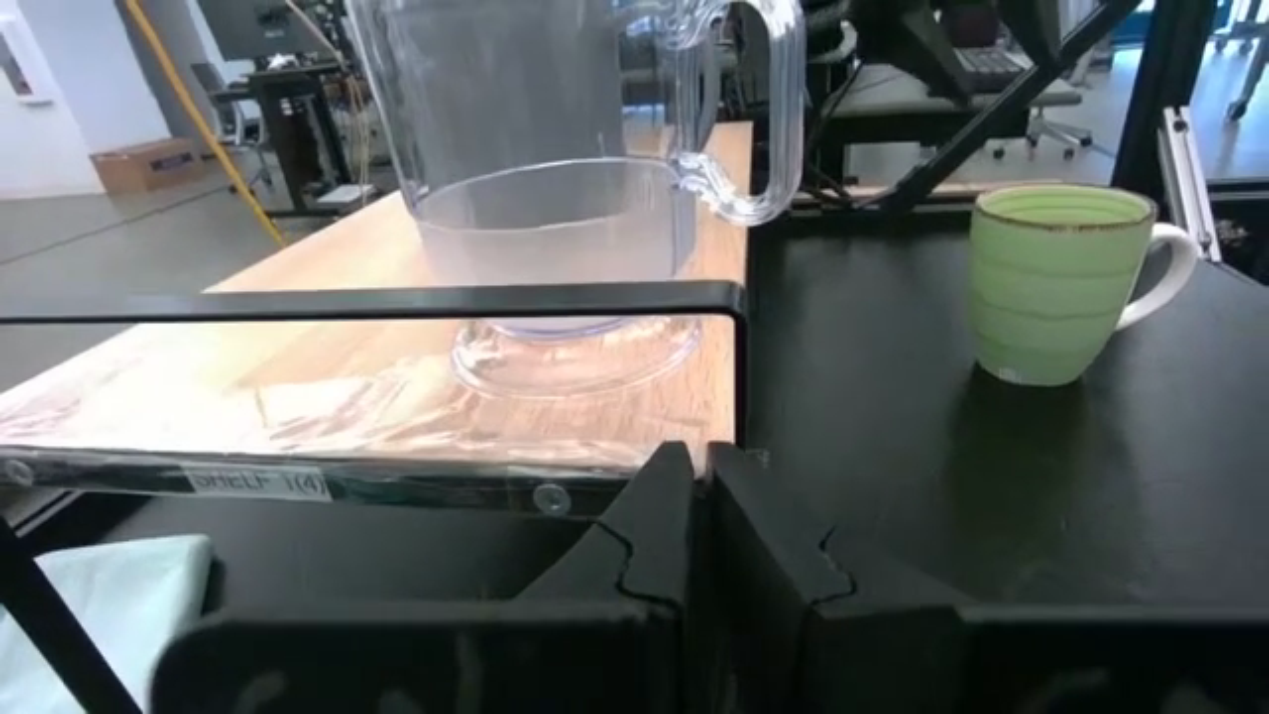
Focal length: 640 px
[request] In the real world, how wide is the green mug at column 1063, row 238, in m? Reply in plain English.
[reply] To fit around the green mug at column 1063, row 238, the fingers should spread 0.122 m.
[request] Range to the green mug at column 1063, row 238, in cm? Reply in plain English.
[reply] The range from the camera to the green mug at column 1063, row 238 is 32.9 cm.
